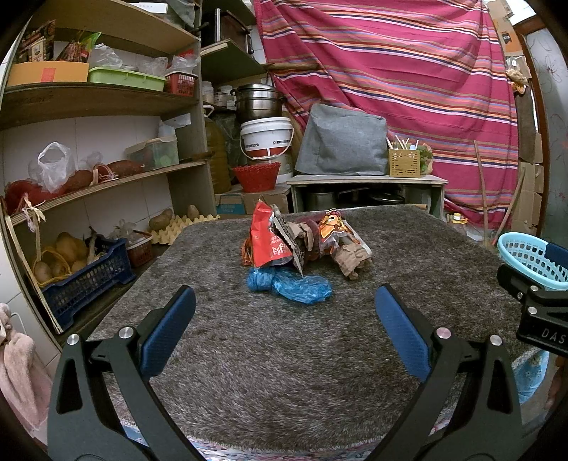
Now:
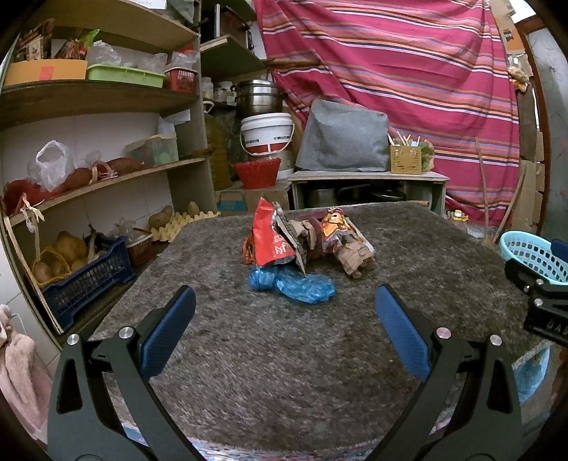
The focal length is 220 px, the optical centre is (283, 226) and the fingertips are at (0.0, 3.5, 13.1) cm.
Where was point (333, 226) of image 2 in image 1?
[330, 228]
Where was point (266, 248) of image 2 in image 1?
[264, 249]
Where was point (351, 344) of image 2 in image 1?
[348, 343]
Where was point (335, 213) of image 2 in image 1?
[332, 215]
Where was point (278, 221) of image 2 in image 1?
[276, 223]
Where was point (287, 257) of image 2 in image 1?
[285, 258]
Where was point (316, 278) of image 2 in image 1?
[313, 279]
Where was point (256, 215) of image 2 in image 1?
[254, 217]
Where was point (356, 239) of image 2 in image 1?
[352, 241]
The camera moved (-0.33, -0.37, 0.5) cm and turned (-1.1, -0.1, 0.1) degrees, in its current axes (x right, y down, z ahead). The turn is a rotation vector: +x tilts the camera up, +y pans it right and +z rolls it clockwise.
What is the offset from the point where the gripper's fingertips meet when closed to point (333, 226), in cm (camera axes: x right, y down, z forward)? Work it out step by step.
Same point in image 1: (330, 228)
Lens distortion: small
With the camera's turn undone = (330, 228) rotated by (1.1, 0.1, -0.1) degrees = (330, 224)
Disparity in x = 330 − 333 = -3 px, too small to triangulate
Depth by eye ≈ 31.3 cm
Right of the camera = (x − centre x) × depth ÷ focal length = (333 − 283) × 31.3 ÷ 220 = 7.1 cm
Down from the camera = (y − centre y) × depth ÷ focal length = (226 − 226) × 31.3 ÷ 220 = 0.0 cm
From the fingertips = (right, down, depth) − fingertips = (7.1, 0.0, 31.3) − (0.0, 3.5, 13.1) = (7.1, -3.5, 18.2) cm
If I closed now, would that point be between the fingertips? no
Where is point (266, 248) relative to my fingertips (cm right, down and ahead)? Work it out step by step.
Same point in image 1: (264, 249)
Lens distortion: small
With the camera's turn undone = (264, 249) rotated by (1.1, 0.1, -0.1) degrees = (264, 245)
Disparity in y = 245 − 248 = -3 px, too small to triangulate
Depth by eye ≈ 28.7 cm
Right of the camera = (x − centre x) × depth ÷ focal length = (266 − 283) × 28.7 ÷ 220 = -2.2 cm
Down from the camera = (y − centre y) × depth ÷ focal length = (248 − 226) × 28.7 ÷ 220 = 2.9 cm
From the fingertips = (right, down, depth) − fingertips = (-2.2, 2.9, 28.7) − (0.0, 3.5, 13.1) = (-2.2, -0.6, 15.6) cm
If I closed now, would that point be between the fingertips? no
